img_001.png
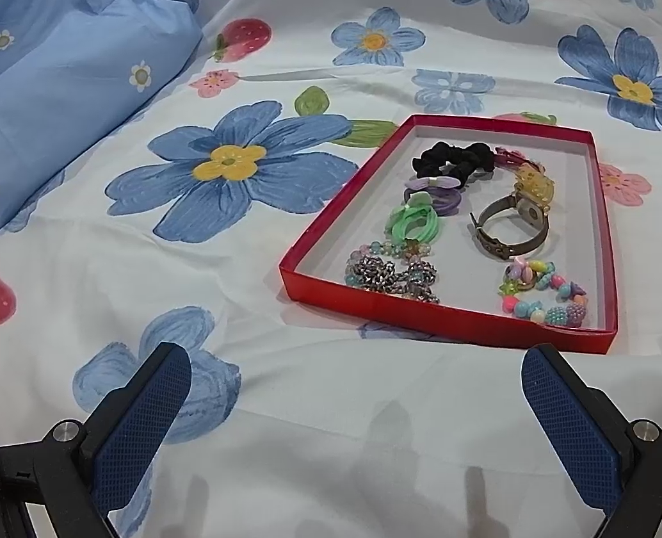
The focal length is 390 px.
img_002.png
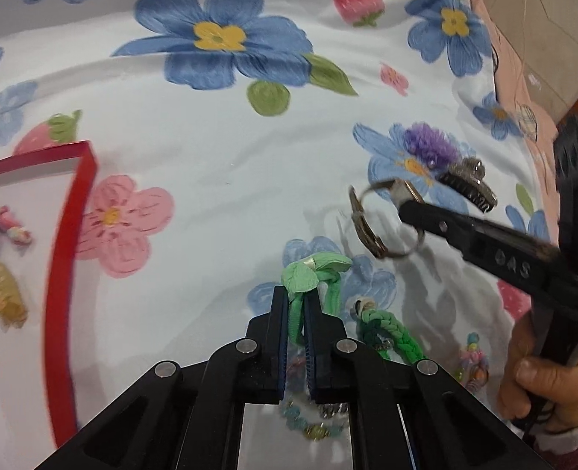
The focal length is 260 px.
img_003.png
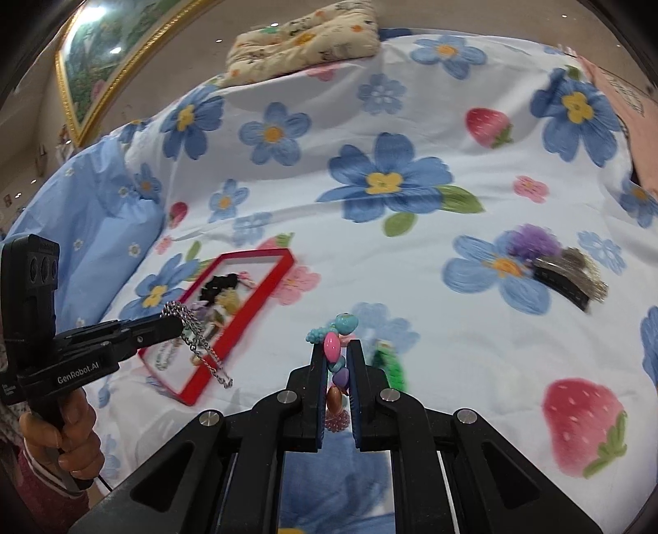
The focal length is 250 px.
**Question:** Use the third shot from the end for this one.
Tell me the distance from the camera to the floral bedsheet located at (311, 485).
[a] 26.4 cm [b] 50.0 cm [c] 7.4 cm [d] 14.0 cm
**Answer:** d

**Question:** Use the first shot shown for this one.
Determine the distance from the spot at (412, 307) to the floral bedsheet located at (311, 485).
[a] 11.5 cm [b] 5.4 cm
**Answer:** a

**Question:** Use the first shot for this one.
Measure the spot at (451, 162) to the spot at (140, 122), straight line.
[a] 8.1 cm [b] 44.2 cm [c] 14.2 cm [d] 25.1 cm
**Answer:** b

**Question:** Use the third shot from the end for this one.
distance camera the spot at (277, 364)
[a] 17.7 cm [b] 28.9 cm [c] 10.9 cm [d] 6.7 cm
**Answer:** a

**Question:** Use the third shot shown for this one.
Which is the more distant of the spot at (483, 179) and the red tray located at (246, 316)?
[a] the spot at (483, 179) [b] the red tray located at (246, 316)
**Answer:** a

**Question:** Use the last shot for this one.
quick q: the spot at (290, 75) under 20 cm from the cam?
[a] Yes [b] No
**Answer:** b

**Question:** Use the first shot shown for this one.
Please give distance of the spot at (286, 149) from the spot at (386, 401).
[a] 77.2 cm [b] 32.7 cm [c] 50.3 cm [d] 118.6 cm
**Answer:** b

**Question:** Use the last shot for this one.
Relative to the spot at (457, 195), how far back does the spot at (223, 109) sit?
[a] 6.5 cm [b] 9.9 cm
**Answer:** b

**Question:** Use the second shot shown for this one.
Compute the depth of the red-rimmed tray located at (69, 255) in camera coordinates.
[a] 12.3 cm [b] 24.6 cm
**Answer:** a

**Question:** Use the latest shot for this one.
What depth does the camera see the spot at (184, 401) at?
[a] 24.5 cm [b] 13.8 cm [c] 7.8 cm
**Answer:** a

